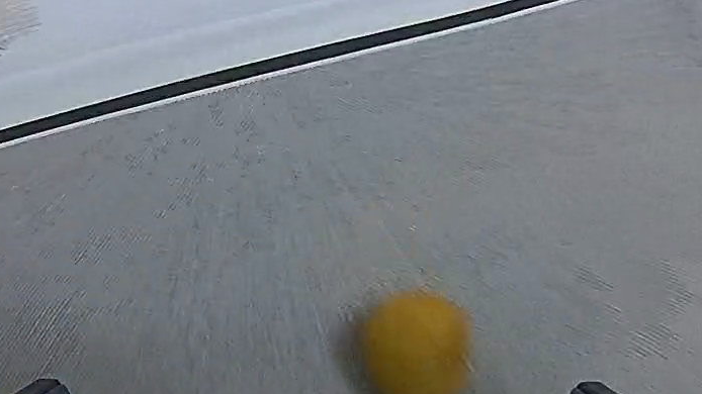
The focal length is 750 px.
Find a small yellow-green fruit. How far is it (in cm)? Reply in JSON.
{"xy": [416, 335], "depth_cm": 16.5}
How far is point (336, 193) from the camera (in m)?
0.205
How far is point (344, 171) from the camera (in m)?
0.209
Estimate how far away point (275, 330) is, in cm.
18.5
